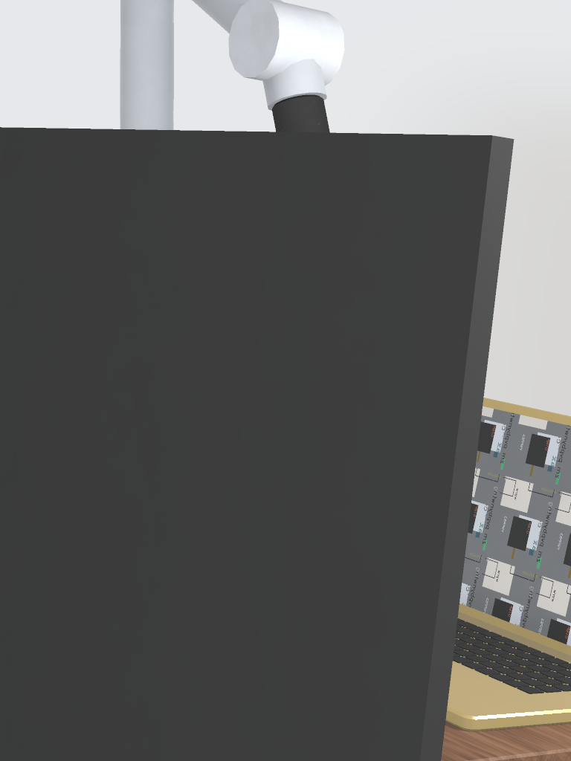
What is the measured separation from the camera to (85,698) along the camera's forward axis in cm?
159.4

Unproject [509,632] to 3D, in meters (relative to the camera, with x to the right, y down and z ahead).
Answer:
(0.216, 0.243, 1.627)

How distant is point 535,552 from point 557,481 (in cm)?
7.2

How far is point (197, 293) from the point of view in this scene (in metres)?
1.46

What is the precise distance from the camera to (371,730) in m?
1.24

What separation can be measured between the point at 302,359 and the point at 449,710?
300 mm

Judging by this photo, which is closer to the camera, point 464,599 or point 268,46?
point 464,599

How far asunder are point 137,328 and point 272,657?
0.35 m

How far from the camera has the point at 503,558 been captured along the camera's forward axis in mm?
1653

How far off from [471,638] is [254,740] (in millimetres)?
297

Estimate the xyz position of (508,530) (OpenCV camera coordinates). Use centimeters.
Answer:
(21.9, 14.8, 165.5)

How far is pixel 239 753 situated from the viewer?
1379mm

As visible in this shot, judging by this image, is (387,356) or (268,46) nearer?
(387,356)

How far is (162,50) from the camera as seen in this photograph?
2.20 meters

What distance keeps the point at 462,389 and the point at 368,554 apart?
158 millimetres

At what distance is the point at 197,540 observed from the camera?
144.4 centimetres

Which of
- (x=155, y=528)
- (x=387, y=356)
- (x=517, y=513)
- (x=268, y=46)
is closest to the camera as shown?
(x=387, y=356)

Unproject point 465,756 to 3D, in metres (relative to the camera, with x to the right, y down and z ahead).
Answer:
(0.133, 0.278, 1.247)

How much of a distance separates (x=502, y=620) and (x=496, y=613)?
1.2cm

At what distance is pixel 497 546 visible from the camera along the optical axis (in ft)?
5.46

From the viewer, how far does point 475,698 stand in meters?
1.37

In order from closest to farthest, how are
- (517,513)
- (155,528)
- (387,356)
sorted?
(387,356), (155,528), (517,513)
